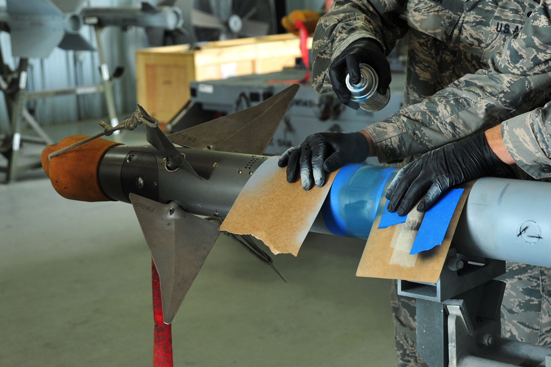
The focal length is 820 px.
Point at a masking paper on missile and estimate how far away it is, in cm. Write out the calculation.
Pixel: (400, 247)
Edge pixels: (356, 274), (475, 180)
Size in pixels = √((475 - 356)² + (274 - 180)²) = 152 px
Physical size ≈ 25.0 cm
Depth = focal length × physical size / size in pixels = 820 × 25.0 / 152 = 134.9 cm
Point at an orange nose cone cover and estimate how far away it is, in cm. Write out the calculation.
Pixel: (77, 168)
Edge pixels: (74, 199), (80, 135)
Size in pixels = √((80 - 74)² + (199 - 135)²) = 64 px
Physical size ≈ 13.8 cm
Depth = focal length × physical size / size in pixels = 820 × 13.8 / 64 = 176.8 cm
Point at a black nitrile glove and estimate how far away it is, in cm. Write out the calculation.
Pixel: (441, 172)
Edge pixels: (388, 199), (488, 148)
Size in pixels = √((488 - 388)² + (199 - 148)²) = 112 px
Physical size ≈ 19.5 cm
Depth = focal length × physical size / size in pixels = 820 × 19.5 / 112 = 142.8 cm
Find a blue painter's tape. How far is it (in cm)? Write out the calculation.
Pixel: (335, 202)
Edge pixels: (332, 233), (346, 165)
Size in pixels = √((346 - 332)² + (233 - 165)²) = 69 px
Physical size ≈ 12.5 cm
Depth = focal length × physical size / size in pixels = 820 × 12.5 / 69 = 148.6 cm
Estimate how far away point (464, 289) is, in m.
1.401
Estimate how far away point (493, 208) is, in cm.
133.7
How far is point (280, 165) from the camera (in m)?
1.564
